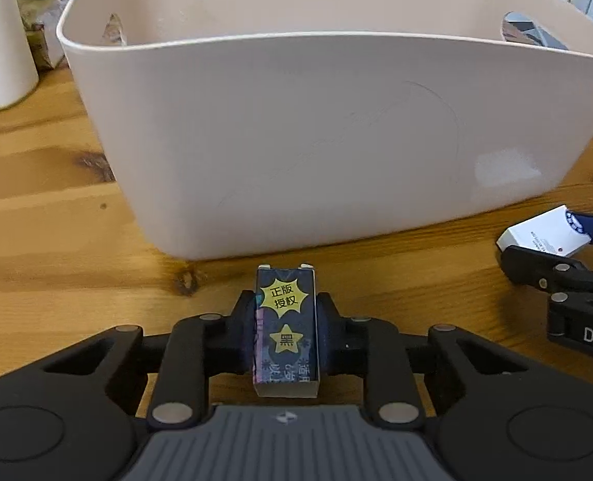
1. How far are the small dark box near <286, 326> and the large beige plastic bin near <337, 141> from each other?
6.3 cm
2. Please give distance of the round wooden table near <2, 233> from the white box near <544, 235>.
31.9 cm
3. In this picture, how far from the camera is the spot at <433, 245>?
19.8 cm
